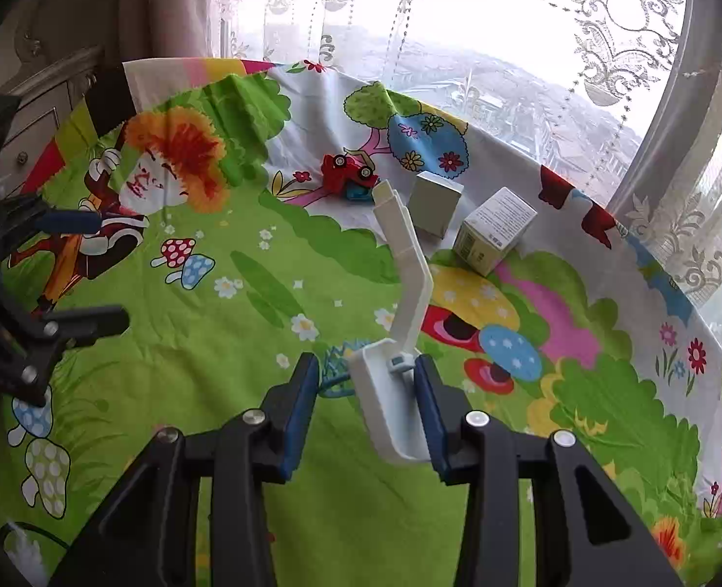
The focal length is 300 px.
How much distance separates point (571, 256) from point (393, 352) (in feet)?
0.788

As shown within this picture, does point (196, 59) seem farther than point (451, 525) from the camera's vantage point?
Yes

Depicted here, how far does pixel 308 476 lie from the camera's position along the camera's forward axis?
0.130 meters

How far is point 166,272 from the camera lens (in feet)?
0.639

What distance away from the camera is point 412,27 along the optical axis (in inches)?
10.00

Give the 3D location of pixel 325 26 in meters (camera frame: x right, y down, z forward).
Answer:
(-0.054, -0.384, 0.304)

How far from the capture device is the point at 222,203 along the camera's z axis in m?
0.249

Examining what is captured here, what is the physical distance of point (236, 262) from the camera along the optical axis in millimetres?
210

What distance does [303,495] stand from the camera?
12.3 cm

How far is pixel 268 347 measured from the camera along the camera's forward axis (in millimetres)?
172

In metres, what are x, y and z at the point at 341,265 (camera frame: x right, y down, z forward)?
(-0.014, -0.021, 0.224)

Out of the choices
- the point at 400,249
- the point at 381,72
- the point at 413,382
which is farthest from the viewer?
the point at 381,72

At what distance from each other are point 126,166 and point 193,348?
0.192 m

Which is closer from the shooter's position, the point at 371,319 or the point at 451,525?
the point at 451,525

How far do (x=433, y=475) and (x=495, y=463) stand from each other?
4.01 inches

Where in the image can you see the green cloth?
[216, 418]

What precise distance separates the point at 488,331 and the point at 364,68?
36.7cm

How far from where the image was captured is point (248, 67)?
0.789 ft
